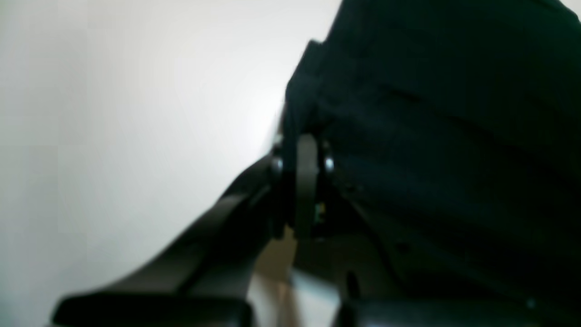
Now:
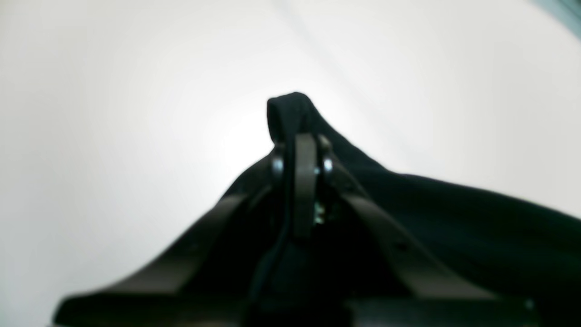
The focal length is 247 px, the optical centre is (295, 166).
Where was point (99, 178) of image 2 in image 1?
[242, 13]
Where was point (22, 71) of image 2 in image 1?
out of view
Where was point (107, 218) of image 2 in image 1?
[251, 39]
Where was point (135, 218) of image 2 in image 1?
[271, 42]
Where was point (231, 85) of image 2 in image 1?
out of view
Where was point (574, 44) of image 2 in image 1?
out of view
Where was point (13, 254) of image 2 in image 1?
[187, 54]
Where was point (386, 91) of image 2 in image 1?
out of view
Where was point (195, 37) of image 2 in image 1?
out of view
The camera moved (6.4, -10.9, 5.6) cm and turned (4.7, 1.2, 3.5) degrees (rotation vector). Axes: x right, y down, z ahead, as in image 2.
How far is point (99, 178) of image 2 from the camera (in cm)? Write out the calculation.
In image 1: (242, 13)
Lens distortion: small
With the camera's turn undone = (242, 13) rotated by (-4.7, -1.2, -3.5) degrees = (231, 43)
Disparity in y = 43 - 178 = -135 px
Pixels from centre = 43 - 166 = -123 px
Depth = (focal length * move down - pixels from centre * move ahead) / disparity = (247 * (-10.9) - (-123) * 5.6) / (-135) = (-2692.3 - (-688.8)) / (-135) = -2003.5 / (-135) = 14.8 cm
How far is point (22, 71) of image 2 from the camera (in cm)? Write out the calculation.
In image 1: out of view, so can't triangulate
Depth by eye ~ 16.3 cm
